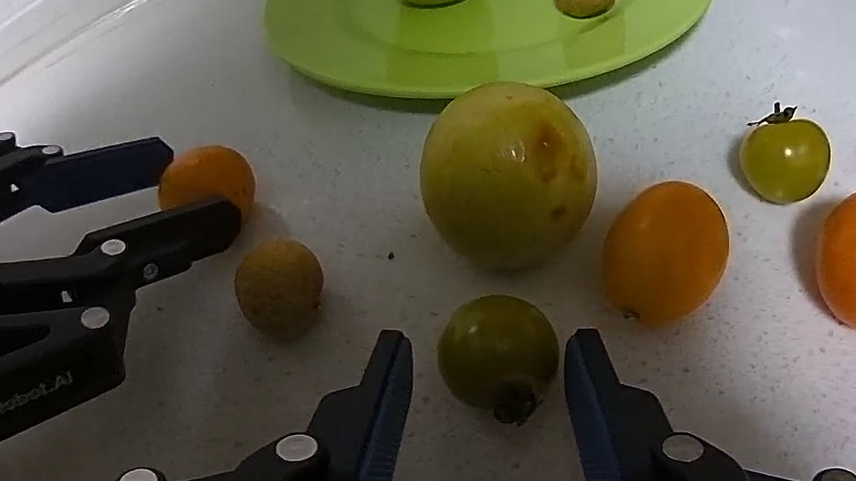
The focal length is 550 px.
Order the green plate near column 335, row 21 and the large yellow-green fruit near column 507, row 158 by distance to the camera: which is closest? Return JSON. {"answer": "large yellow-green fruit"}
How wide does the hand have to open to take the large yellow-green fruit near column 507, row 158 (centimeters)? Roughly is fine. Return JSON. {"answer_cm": 4}
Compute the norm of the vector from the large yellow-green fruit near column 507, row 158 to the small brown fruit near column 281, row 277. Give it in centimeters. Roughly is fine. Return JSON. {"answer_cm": 7}
